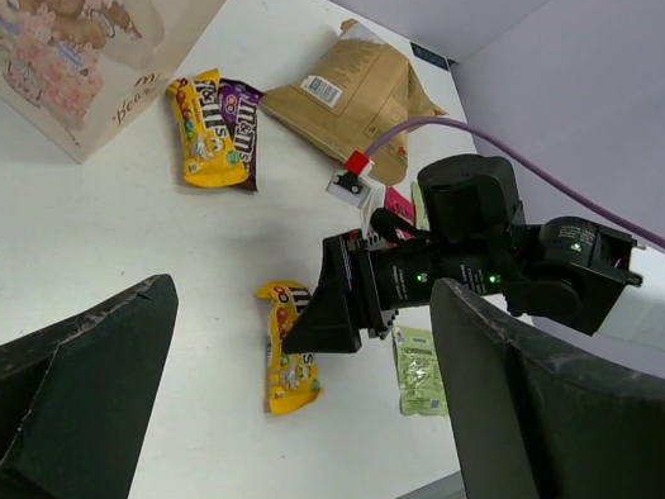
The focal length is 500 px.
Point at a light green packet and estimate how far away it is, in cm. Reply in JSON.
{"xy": [422, 394], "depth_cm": 58.1}
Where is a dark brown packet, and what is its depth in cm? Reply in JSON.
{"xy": [240, 99], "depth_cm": 54.9}
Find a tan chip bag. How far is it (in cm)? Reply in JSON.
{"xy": [362, 88], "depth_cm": 58.2}
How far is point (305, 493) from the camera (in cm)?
45.4
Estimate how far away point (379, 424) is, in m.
0.538
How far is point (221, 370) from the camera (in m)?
0.446
